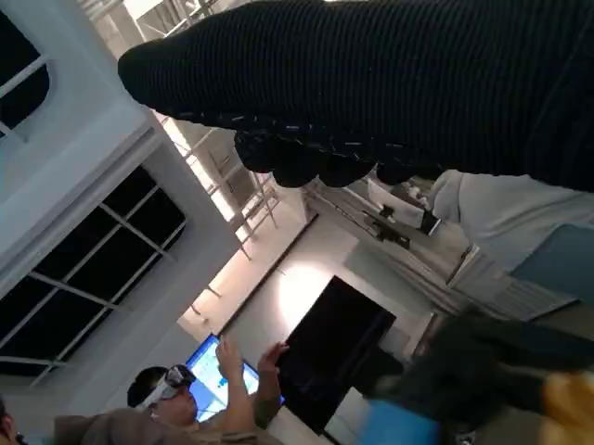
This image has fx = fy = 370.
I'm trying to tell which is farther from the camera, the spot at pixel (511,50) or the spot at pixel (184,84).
the spot at pixel (184,84)
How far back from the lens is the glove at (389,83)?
60 millimeters
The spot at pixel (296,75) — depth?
65 millimeters
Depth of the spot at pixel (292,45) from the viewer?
64 millimeters
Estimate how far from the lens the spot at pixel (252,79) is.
69 millimeters
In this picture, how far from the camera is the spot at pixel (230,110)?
75 millimeters
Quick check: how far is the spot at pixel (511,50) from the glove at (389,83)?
17 millimeters
